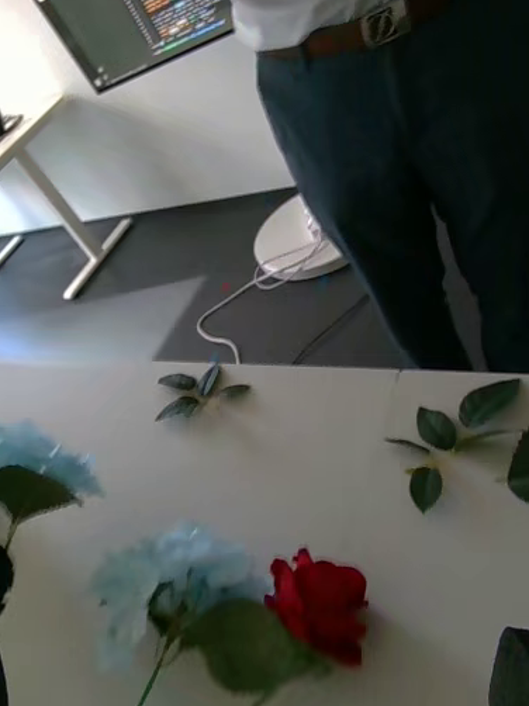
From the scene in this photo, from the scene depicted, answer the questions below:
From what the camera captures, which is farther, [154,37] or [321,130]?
[154,37]

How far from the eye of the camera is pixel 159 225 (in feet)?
9.65

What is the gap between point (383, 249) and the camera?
3.127ft

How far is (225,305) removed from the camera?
2196 millimetres

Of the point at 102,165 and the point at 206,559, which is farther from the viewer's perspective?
the point at 102,165

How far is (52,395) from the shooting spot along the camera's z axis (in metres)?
0.87

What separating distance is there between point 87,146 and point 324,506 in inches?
108.31

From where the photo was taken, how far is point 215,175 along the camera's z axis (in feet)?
8.71

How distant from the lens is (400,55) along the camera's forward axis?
677 mm

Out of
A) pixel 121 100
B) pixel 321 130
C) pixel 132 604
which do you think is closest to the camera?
pixel 132 604

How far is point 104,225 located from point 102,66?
141.6 cm

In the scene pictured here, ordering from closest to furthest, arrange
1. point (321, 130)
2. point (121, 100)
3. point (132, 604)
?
point (132, 604), point (321, 130), point (121, 100)

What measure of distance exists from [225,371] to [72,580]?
0.31 meters

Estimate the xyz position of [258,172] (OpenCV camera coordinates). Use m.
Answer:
(-0.031, -0.821, 2.547)

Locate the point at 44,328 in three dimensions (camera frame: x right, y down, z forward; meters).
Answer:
(-1.124, -0.126, 2.773)

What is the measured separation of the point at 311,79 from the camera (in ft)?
2.40

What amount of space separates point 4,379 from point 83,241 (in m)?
2.06

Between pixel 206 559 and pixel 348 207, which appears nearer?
pixel 206 559

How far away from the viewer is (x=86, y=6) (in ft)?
5.58

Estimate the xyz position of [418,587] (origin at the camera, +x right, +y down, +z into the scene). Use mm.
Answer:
(124, 189, 444)

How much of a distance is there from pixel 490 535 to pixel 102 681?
377 mm

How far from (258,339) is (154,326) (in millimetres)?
579

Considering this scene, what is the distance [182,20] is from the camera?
5.489ft
